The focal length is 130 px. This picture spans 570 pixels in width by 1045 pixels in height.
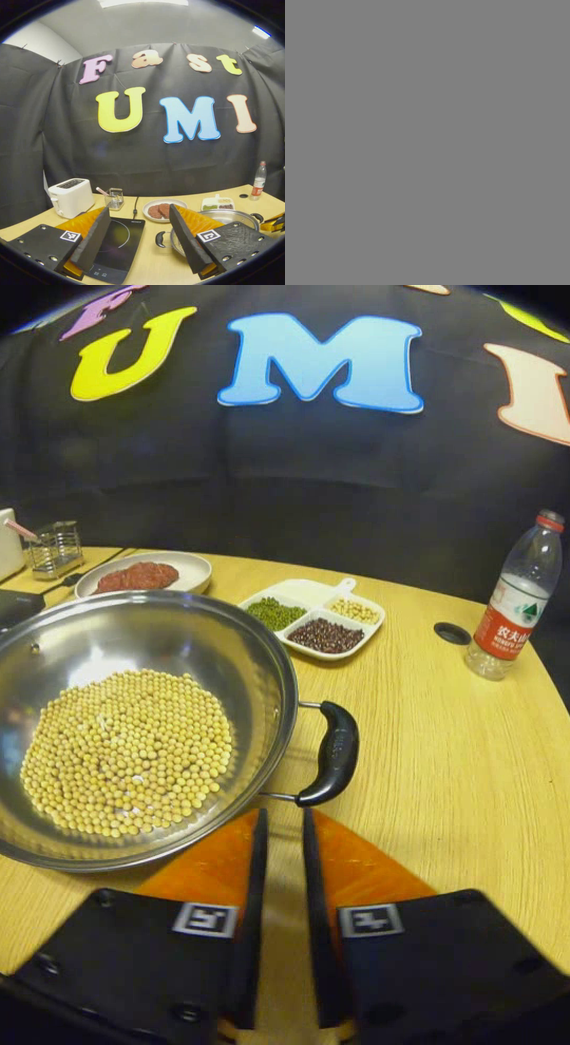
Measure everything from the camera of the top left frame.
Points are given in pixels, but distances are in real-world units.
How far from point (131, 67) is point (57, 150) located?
95.7cm

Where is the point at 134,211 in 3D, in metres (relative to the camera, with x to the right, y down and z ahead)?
(-0.038, 0.382, 0.532)

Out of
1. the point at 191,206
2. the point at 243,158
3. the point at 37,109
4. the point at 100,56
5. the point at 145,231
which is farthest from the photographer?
the point at 100,56

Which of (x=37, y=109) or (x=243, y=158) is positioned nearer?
(x=243, y=158)

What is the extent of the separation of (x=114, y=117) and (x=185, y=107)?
0.47 meters

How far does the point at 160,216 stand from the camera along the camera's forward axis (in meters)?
0.47

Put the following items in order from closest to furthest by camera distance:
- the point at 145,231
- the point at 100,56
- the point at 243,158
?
the point at 145,231 < the point at 243,158 < the point at 100,56

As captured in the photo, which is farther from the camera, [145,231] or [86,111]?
[86,111]

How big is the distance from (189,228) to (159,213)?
513mm

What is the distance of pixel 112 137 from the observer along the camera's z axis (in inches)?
31.73

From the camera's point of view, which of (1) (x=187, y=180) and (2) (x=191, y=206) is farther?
(1) (x=187, y=180)

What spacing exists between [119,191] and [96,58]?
1.30m

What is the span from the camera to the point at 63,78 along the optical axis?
914 mm

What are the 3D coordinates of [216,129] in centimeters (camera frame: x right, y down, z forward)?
(48.5, -10.1, 73.3)

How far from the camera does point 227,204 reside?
1.447 feet

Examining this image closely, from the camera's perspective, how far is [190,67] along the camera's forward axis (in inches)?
30.94

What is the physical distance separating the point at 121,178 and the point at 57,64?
5.191 feet

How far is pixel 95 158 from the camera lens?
2.669ft

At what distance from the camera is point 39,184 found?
2.233ft

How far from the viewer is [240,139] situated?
2.274 ft

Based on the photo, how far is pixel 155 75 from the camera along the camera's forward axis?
0.81 m

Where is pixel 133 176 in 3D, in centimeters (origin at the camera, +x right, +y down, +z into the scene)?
(-5.9, 25.0, 78.5)

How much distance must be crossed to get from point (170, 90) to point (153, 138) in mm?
400
